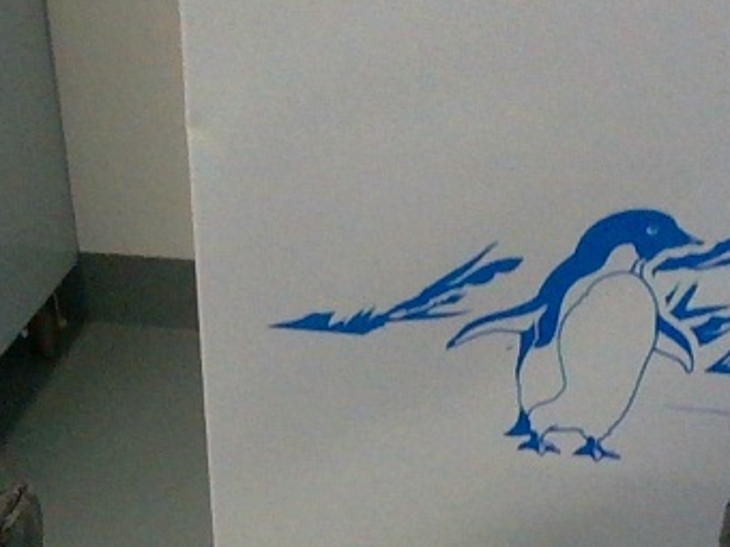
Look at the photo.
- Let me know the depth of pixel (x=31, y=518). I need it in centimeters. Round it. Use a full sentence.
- The distance between the lens and pixel (x=31, y=518) is 9 cm.
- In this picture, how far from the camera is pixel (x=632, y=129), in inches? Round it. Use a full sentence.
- Along the camera's viewing axis, pixel (x=632, y=129) is 13 in out.
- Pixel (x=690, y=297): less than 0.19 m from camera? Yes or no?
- no
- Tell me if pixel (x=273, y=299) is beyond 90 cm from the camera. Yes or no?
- no
